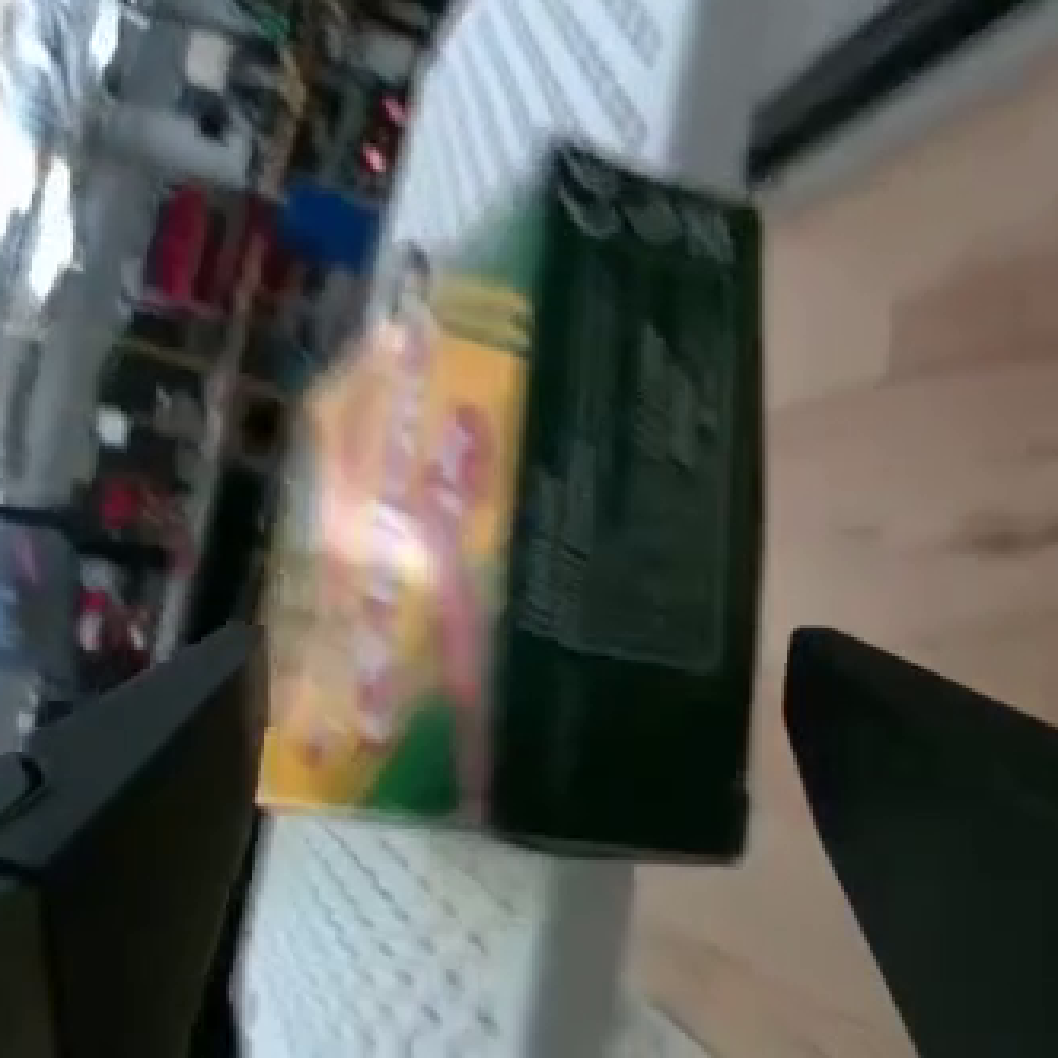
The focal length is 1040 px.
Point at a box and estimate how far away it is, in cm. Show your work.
Position in the image: (511, 584)
Opposite edges: (500, 836), (531, 184)
Size in the image = sqrt((531 - 500)^2 + (836 - 184)^2) = 653 px
True size: about 6.2 cm
Depth = focal length * true size / size in the image = 1040 * 6.2 / 653 = 9.9 cm
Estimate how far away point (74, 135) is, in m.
4.151
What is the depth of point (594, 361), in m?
0.099
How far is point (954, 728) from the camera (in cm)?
7.8
